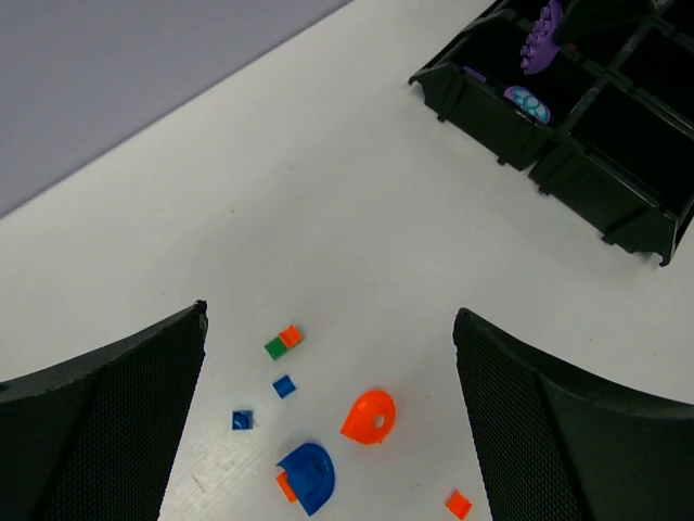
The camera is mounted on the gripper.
If this photo were printed on thin paper and held up to a light, would the orange rounded lego seen at (370, 422) look to the right or left of the purple lego brick seen at (540, 49) when seen from the front?
=> Left.
Looking from the bottom of the picture upward, is the orange rounded lego seen at (370, 422) seen later than the small orange brick seen at (459, 505)?
=> Yes.
If I rotate the picture 270 degrees clockwise, is the gripper above or below the small orange brick seen at (459, 505)?
=> Below.
From the camera's view, to which side is the purple lego brick seen at (540, 49) displaced from the gripper, right or left?
=> Right.
If a banner gradually covered the image from the top down, which of the purple lego brick seen at (540, 49) or the orange rounded lego seen at (370, 422) would be hidden first?
=> The purple lego brick.
